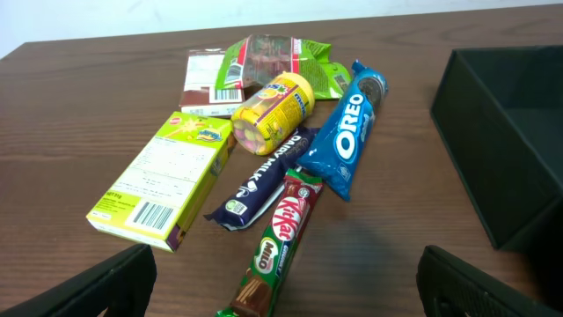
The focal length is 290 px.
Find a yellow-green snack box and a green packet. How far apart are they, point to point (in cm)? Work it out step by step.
Yellow-green snack box: pixel (145, 210), depth ≈ 23.9 cm
Green packet: pixel (265, 55), depth ≈ 39.5 cm
Offset across the image ≈ 20.7 cm
Depth offset = 39.5 − 23.9 = 15.6 cm
Distance = √(offset across the image² + depth offset²) = √(20.7² + 15.6²) = 25.9 cm
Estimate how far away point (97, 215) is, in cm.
23.7
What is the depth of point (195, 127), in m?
0.311
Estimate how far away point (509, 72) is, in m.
0.298
